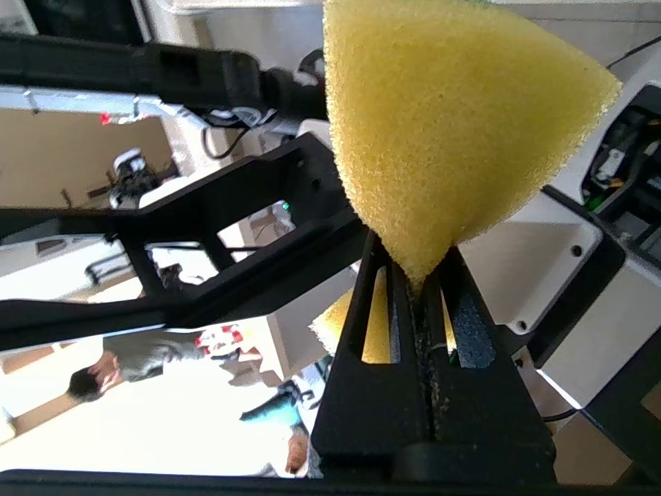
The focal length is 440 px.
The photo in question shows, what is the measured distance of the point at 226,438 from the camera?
3238 millimetres

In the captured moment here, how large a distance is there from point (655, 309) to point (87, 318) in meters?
0.406

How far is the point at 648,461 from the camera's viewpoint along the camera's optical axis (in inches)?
14.06

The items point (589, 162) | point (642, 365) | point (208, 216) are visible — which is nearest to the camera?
point (208, 216)

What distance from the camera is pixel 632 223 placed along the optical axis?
1033 mm

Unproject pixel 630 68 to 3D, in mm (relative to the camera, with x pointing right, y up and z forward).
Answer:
(649, 389, 907)

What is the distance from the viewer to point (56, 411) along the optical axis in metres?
3.001

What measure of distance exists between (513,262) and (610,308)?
0.301 feet

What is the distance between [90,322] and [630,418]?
42.0 cm

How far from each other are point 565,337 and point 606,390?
57 mm

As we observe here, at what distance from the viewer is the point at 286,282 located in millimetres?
252

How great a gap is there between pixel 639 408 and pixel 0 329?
1.472ft

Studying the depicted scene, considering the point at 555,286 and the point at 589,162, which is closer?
the point at 555,286

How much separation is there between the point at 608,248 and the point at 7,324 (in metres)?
0.425

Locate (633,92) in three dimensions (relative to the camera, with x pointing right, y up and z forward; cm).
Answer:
(65.7, 33.8, 91.0)

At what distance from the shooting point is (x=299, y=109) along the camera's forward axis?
630 mm

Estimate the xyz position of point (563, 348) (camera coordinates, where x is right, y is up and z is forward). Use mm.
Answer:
(222, -96, 405)

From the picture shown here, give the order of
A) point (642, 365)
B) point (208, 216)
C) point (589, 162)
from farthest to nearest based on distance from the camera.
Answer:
point (589, 162) → point (642, 365) → point (208, 216)

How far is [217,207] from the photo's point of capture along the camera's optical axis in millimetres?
297

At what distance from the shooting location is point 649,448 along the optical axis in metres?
0.359

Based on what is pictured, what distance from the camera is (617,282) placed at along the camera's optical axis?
36.9cm

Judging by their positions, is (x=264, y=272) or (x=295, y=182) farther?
(x=295, y=182)

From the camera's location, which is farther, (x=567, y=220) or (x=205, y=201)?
(x=567, y=220)
